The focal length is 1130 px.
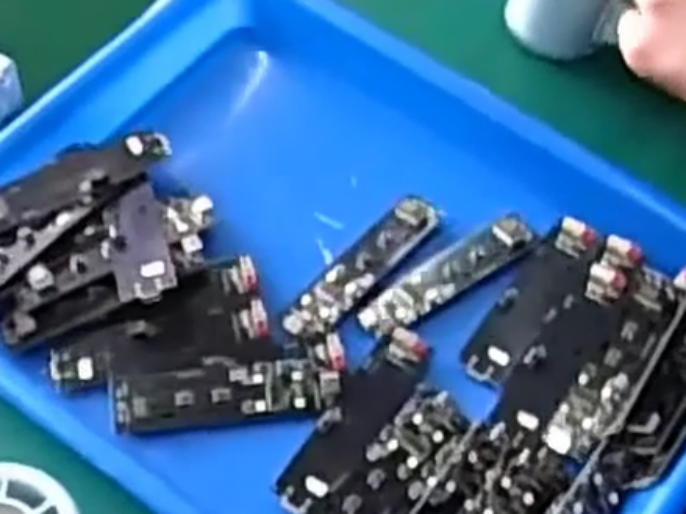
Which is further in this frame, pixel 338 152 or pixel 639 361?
pixel 338 152

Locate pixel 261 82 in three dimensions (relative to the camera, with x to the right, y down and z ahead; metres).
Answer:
(-0.040, -0.086, 0.573)

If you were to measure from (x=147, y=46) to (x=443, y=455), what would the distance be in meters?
0.252

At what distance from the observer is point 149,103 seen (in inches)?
22.18

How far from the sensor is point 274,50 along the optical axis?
58.3 cm

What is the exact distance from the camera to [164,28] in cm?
56.8

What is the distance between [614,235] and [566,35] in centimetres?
11.5

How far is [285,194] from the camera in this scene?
1.765ft

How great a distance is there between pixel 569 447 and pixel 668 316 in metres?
0.073

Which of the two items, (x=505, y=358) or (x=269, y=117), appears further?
(x=269, y=117)

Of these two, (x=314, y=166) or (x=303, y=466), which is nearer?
(x=303, y=466)

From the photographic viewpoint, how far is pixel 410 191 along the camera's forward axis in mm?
536

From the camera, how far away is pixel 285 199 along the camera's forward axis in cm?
53.6

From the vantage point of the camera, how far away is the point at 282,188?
1.773ft

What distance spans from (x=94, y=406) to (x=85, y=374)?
18mm

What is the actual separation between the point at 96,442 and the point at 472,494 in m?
0.151

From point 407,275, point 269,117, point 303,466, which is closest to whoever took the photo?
point 303,466

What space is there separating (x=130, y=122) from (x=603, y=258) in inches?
9.24

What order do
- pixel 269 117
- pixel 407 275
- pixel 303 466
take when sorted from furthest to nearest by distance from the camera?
pixel 269 117, pixel 407 275, pixel 303 466

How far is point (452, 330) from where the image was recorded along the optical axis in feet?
1.612

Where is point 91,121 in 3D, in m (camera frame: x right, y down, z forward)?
(-0.118, -0.064, 0.546)

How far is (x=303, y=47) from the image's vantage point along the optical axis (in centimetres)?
58.1

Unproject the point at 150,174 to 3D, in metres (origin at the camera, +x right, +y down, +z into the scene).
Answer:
(-0.088, -0.038, 0.528)
